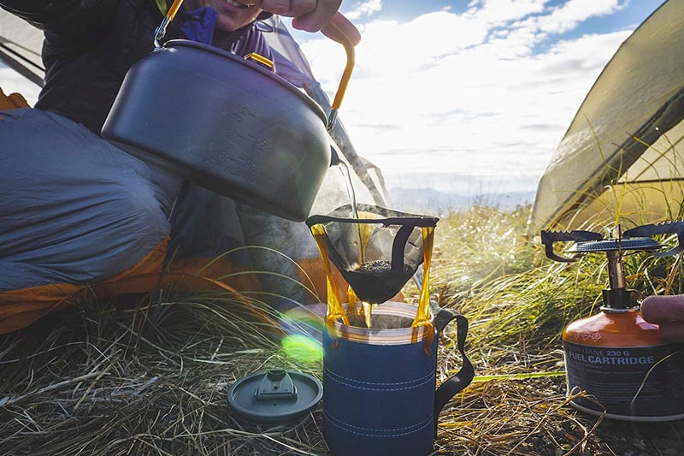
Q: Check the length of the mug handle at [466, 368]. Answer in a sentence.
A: A ruler laid along the mug handle at [466, 368] would read about 0.106 metres.
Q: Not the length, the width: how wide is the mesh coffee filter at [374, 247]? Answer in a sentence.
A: In reality, the mesh coffee filter at [374, 247] is 0.100 metres wide.
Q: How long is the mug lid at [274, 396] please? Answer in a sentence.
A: The object referred to as the mug lid at [274, 396] is roughly 0.085 metres long.
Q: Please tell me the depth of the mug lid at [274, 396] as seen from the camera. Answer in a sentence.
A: The mug lid at [274, 396] appears at a camera distance of 0.529 metres.
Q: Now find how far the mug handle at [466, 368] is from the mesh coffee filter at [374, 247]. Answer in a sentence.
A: The Euclidean distance from the mesh coffee filter at [374, 247] to the mug handle at [466, 368] measures 0.127 metres.
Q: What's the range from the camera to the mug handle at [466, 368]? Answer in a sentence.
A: The distance between the camera and the mug handle at [466, 368] comes out to 0.498 metres.
